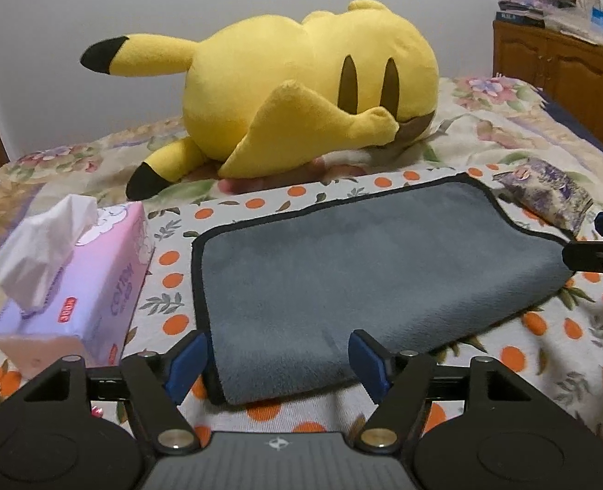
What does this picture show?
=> A black gripper faces a grey cloth with black edging spread on a patterned cover, with a pack of tissues to the left and a large yellow plush toy lying behind.
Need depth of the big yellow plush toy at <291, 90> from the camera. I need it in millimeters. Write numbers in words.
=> three hundred thirty-five millimetres
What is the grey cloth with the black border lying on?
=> A white cloth with orange spots and leaves
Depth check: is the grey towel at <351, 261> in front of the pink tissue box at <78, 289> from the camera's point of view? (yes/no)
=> no
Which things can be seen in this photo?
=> A yellow plush toy, a tissue pack, a grey cloth with a black border, a small patterned packet or pouch, patterned bedding, a wooden cabinet and a black gripper.
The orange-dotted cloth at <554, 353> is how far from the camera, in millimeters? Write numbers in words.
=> one hundred eighty-eight millimetres
